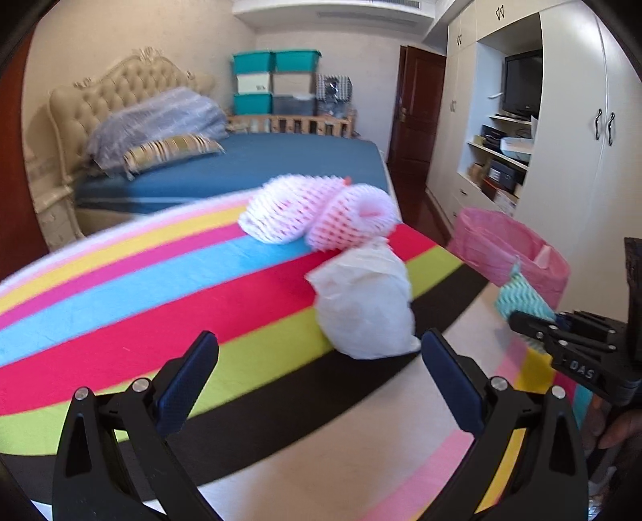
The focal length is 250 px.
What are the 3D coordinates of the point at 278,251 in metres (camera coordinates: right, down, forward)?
(-0.047, -0.014, 0.274)

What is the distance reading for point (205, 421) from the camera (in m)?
0.119

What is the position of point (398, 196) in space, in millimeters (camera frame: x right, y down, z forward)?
(892, -772, 2694)

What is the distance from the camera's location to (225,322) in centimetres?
18.7

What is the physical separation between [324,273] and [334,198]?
9.1cm

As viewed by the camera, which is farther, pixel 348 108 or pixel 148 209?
pixel 348 108

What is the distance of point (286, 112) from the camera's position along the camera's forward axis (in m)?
2.809

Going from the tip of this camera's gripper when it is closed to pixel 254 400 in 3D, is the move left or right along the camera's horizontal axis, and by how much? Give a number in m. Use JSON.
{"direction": "left", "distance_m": 0.042}

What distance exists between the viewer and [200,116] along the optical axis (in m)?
1.526

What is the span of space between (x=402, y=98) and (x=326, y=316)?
391.4 cm

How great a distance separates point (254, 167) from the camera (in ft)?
3.282

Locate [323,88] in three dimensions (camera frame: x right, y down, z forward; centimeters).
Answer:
(3.0, -220.8, 255.1)

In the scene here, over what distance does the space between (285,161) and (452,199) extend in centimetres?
153.2

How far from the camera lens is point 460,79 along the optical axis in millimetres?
1553

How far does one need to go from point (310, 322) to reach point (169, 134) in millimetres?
1803

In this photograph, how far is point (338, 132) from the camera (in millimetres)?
2832

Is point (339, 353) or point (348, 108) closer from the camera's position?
point (339, 353)

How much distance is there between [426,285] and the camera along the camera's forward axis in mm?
244

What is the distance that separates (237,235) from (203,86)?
2904mm

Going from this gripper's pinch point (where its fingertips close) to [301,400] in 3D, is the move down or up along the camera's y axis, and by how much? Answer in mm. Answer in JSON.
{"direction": "down", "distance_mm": 53}

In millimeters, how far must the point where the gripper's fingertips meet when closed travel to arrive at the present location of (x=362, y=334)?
36

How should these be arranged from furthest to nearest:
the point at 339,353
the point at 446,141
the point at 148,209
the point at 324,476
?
the point at 446,141 > the point at 148,209 > the point at 339,353 > the point at 324,476

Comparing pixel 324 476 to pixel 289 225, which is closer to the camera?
pixel 324 476

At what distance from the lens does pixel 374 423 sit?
13.0 centimetres

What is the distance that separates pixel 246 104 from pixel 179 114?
1810 mm

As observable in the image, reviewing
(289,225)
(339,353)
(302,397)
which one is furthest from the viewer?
(289,225)

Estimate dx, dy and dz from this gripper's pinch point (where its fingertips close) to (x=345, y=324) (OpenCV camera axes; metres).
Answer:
(0.016, 0.003, 0.022)
